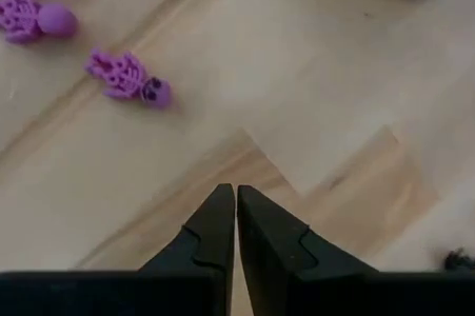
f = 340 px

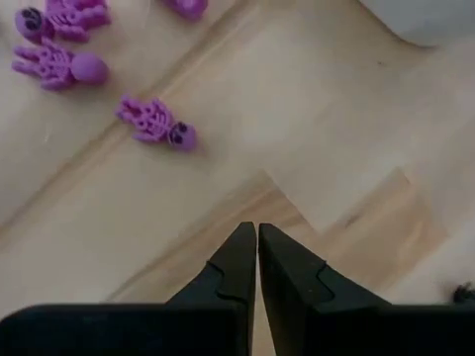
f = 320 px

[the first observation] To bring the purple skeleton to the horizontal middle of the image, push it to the right.
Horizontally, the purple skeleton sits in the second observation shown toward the left.
